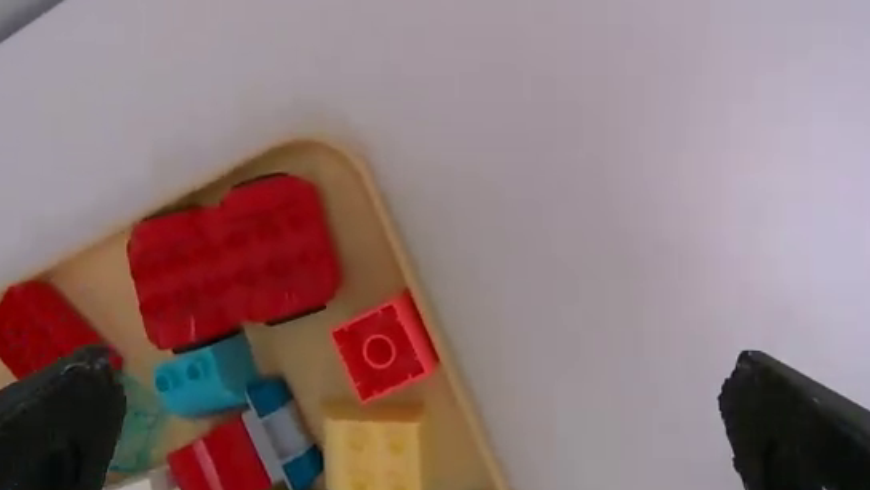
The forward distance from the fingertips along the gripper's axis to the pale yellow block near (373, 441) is 10.4 cm.
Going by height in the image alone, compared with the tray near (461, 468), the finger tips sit higher.
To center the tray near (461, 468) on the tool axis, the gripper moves 1.8 cm right and 15.7 cm down.
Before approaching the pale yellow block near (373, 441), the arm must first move 1.8 cm left and 13.9 cm down.
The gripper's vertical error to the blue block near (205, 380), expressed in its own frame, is 12.6 cm down.
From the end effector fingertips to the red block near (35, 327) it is 27.5 cm.
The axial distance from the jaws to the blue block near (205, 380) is 12.4 cm.
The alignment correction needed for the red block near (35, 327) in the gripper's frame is 18.2 cm left and 13.0 cm down.
